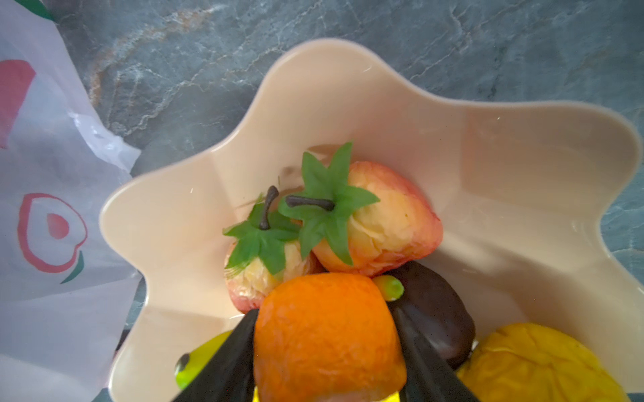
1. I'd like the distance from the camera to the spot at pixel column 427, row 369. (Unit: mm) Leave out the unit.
64
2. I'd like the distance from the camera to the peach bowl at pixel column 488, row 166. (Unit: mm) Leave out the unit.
100
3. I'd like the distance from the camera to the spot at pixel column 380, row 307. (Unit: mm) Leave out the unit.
82
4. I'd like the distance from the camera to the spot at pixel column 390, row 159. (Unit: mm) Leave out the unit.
109
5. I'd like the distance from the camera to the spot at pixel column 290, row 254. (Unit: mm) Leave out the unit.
104
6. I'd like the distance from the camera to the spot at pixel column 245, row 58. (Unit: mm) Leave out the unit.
136
